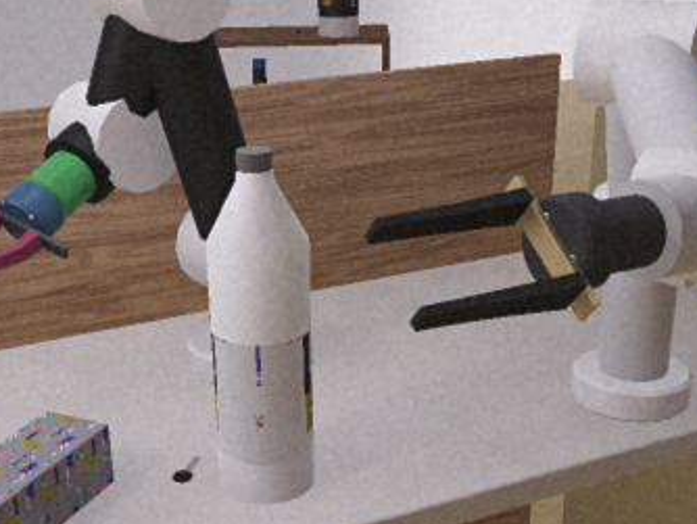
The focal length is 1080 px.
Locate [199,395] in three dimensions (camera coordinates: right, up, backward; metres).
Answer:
(-0.162, -0.145, -1.168)

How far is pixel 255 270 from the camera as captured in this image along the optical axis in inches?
34.84

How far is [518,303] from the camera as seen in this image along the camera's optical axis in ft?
2.166

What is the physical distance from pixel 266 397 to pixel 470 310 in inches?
12.95

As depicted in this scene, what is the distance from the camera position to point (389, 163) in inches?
63.71

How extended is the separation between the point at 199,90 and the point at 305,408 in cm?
33.8

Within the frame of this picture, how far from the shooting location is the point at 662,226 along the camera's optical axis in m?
0.726

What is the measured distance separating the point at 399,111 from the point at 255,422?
0.775 meters

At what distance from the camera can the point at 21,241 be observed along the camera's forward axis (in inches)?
40.04

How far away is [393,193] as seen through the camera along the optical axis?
163.6cm

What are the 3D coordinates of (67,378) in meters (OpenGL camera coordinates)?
(-0.318, -0.132, -1.210)

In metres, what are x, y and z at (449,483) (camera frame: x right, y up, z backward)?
(0.093, -0.203, -0.992)

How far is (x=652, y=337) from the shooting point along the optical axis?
1.099m

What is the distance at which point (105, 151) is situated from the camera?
1.081 m

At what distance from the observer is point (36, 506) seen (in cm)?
88.6
